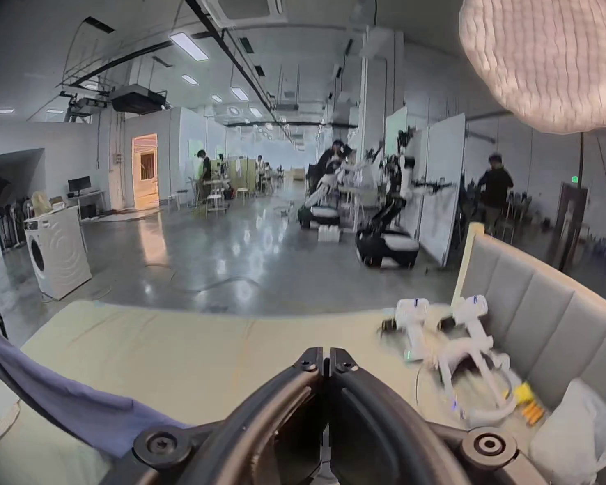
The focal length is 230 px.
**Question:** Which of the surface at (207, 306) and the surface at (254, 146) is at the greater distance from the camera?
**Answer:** The surface at (254, 146).

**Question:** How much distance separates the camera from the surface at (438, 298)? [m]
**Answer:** Approx. 1.82 m.

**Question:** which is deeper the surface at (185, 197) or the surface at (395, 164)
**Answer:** The surface at (185, 197).

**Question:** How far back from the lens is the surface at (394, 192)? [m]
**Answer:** Approx. 2.37 m.

